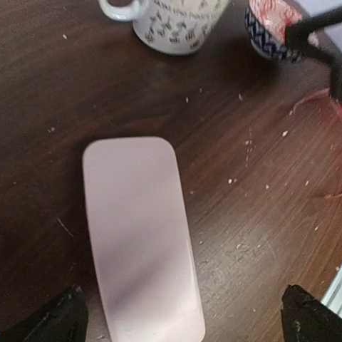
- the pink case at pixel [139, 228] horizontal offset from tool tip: Left 0.03 m
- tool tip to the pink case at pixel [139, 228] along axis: 0.07 m
